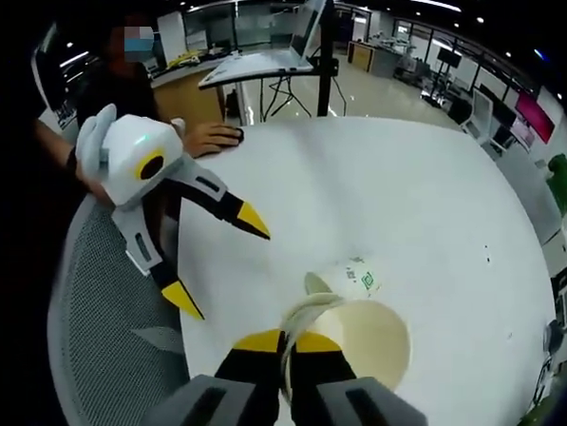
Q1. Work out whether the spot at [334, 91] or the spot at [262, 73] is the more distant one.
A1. The spot at [334, 91]

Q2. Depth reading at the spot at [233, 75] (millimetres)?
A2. Around 379 mm

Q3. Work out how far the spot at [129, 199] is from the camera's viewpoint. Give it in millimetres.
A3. Around 132 mm

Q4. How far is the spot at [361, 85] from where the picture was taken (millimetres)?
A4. Around 2758 mm

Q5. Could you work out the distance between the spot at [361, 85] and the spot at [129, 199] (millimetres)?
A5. Around 3744 mm

